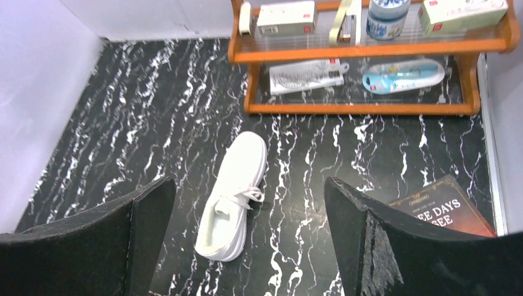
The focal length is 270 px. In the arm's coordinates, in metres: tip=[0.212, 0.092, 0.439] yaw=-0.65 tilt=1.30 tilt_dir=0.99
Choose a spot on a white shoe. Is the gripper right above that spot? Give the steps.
White shoe: at (220, 238)
Going straight down, the gripper lands at: (312, 244)
Gap right in the picture ≈ -0.163 m
Gap up in the picture ≈ 0.009 m
Picture right, in the arm's axes = (cos(yaw), sin(yaw)) = (cos(-0.65), sin(-0.65)) = (0.796, -0.605)
Picture up, in the arm's axes = (-sin(yaw), cos(yaw)) = (0.605, 0.796)
Move = gap right * picture right + gap up * picture up = -0.163 * (0.796, -0.605) + 0.009 * (0.605, 0.796) = (-0.124, 0.106) m
Goal = tip + move = (0.212, 0.092) + (-0.124, 0.106) = (0.088, 0.198) m
Distance to move = sqrt((-0.124)^2 + 0.106^2) = 0.163 m
Lined up (within 0.02 m)? 0.163 >= 0.02, so no
